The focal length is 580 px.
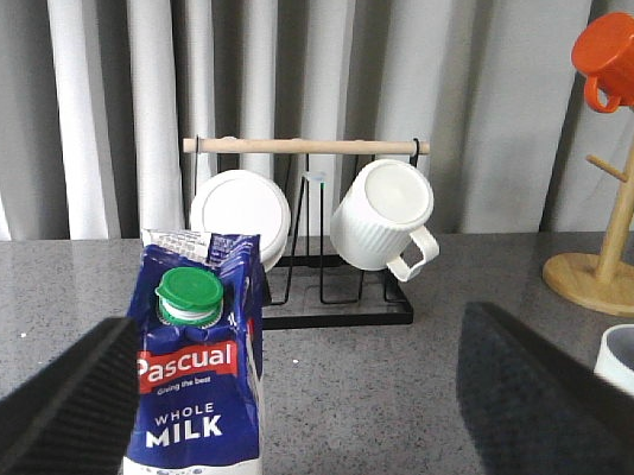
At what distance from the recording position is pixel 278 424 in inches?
18.59

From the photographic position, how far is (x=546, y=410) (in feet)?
0.270

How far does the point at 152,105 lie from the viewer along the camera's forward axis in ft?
2.172

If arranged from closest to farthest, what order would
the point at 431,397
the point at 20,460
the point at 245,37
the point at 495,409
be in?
the point at 20,460 → the point at 495,409 → the point at 431,397 → the point at 245,37

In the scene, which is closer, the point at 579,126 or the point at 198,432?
the point at 198,432

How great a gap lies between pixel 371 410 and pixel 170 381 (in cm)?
25.5

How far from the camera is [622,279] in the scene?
2.305 feet

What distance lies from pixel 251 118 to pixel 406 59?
0.200 metres

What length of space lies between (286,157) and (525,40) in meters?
0.324

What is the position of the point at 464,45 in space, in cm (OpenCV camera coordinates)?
(18.9, -24.5, 73.4)

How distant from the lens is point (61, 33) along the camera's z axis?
618 mm

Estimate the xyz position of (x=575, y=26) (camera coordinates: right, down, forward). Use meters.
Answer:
(0.305, -0.249, 0.683)

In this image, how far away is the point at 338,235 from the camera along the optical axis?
58.1cm

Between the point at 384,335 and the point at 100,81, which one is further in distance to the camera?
the point at 100,81

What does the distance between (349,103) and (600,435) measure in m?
0.688

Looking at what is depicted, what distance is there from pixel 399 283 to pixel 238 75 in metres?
0.312

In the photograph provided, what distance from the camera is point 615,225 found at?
67.1 cm

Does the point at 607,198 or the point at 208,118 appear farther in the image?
the point at 607,198

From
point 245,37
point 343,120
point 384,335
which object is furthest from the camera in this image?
point 343,120

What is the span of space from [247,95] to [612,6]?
1.516 feet

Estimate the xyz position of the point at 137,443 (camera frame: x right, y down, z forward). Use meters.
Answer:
(-0.086, 0.098, 0.285)

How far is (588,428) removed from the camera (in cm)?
7.4

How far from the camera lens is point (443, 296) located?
0.673 m
